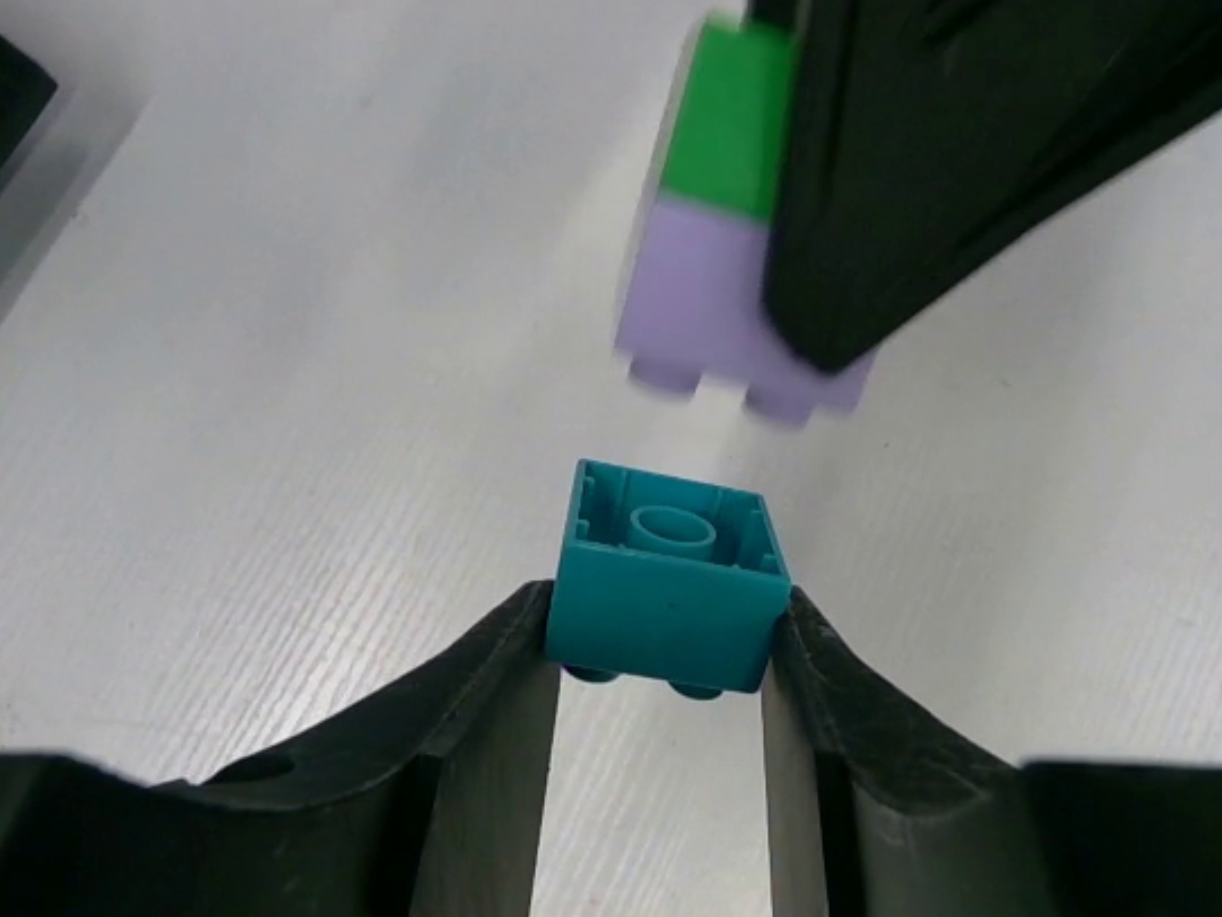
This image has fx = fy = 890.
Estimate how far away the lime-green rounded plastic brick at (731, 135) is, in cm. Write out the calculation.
Real size ≈ 2.0 cm
Opposite edges: (714, 205), (759, 26)
Size in the image = sqrt((759 - 714)^2 + (205 - 26)^2) = 185 px
Depth = focal length * real size / size in the image = 890 * 2.0 / 185 = 9.6 cm
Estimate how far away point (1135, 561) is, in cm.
27.0
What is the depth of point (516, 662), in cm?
11.1
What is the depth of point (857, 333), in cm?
10.0
